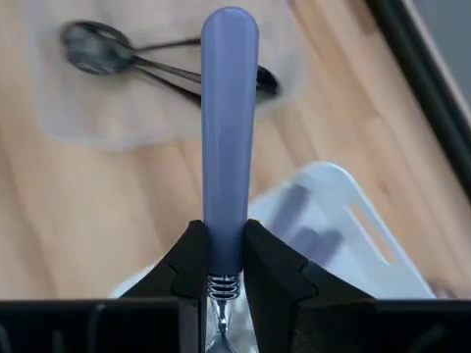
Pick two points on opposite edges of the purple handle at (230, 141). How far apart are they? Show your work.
True size ≈ 1.4 cm
Edges: (203, 141), (251, 141)
Apparent size = 251 − 203 = 48 px
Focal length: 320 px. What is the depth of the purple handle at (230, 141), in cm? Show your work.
Depth = focal length × true size / apparent size = 320 × 1.4 / 48 = 9.3 cm
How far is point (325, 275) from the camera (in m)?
0.069
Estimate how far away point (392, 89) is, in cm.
30.2
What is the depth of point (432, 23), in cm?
29.8
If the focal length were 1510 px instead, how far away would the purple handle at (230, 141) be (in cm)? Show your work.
Depth = focal length × true size / apparent size = 1510 × 1.4 / 48 = 44.0 cm
